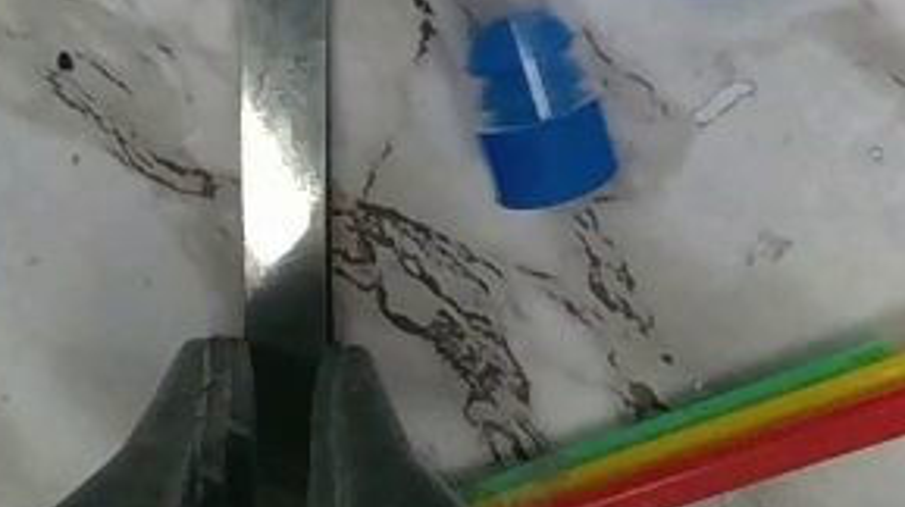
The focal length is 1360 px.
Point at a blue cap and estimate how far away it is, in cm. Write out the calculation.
Location: (549, 151)
Opposite edges: (507, 17), (565, 202)
Size in the image = sqrt((565 - 507)^2 + (202 - 17)^2) = 194 px
Physical size ≈ 1.9 cm
Distance = focal length * physical size / size in the image = 1360 * 1.9 / 194 = 13.3 cm
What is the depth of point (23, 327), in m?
0.154
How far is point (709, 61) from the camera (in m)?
0.137
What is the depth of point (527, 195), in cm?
13.6
